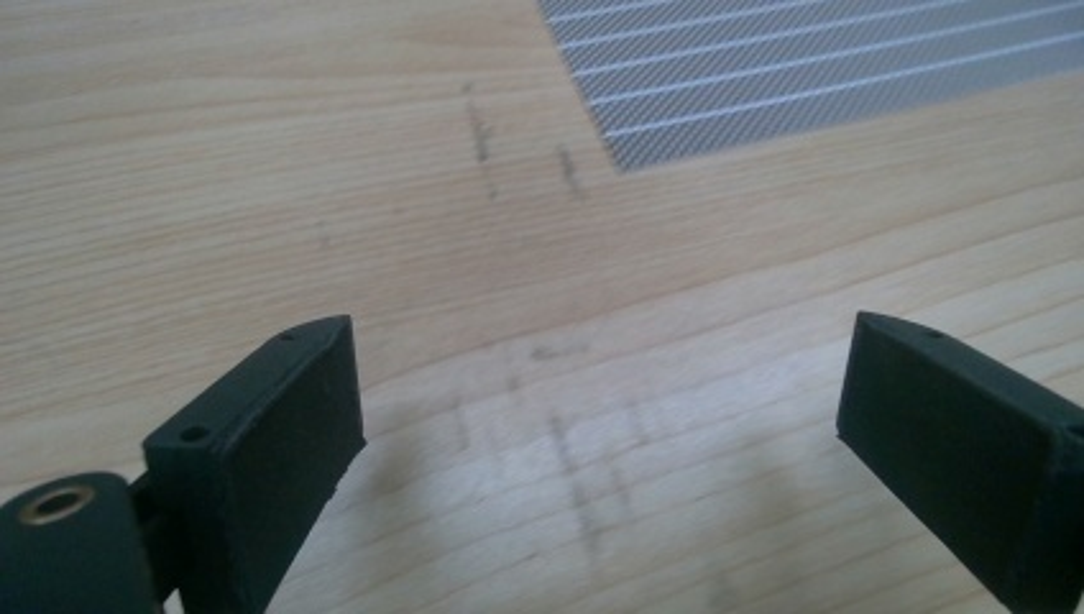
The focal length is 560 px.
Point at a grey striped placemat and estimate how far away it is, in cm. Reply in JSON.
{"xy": [709, 75], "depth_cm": 16.2}
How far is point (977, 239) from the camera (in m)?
0.138
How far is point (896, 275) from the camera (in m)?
0.133
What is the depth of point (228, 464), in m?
0.059
